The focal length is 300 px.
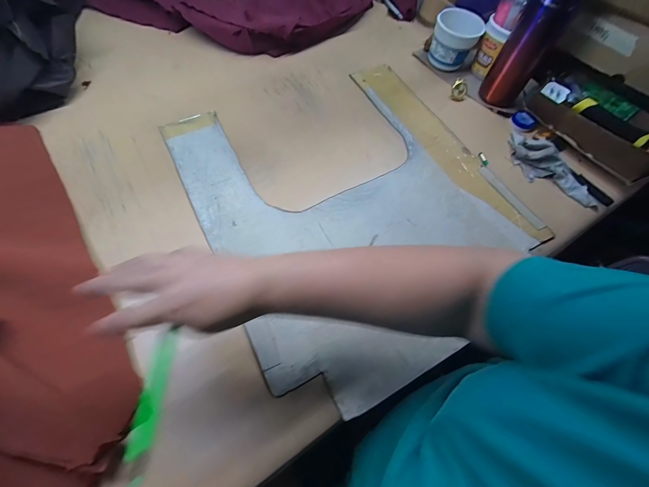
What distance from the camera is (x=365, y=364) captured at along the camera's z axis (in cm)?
35.6

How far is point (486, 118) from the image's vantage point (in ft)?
1.850

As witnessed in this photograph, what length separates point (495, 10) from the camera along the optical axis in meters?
0.559

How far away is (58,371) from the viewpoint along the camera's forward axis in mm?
301

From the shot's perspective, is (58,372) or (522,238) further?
(522,238)

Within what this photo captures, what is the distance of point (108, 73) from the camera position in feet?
1.809

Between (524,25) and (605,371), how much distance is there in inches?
22.22

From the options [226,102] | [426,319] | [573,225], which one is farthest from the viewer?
[226,102]

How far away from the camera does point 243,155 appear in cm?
48.5

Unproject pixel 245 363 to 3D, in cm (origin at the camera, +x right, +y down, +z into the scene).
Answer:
(-9.1, 13.9, 34.4)

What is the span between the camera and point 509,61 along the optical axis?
20.86 inches

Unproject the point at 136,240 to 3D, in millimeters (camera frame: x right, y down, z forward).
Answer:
(-254, -4, 403)

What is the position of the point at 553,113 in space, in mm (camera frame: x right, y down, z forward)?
(417, -237, 544)

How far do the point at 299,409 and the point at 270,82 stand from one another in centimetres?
56.3

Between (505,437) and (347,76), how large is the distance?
2.028 ft

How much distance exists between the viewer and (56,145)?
0.464 metres

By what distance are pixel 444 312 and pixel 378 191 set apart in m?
0.261

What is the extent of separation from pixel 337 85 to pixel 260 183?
27.3 centimetres

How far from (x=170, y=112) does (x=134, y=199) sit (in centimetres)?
18.5

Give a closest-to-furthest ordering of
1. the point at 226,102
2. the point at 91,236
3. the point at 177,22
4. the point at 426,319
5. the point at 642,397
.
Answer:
the point at 642,397 < the point at 426,319 < the point at 91,236 < the point at 226,102 < the point at 177,22

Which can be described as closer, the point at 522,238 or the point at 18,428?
the point at 18,428

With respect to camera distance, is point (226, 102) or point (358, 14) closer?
point (226, 102)

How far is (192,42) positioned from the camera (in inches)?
24.18
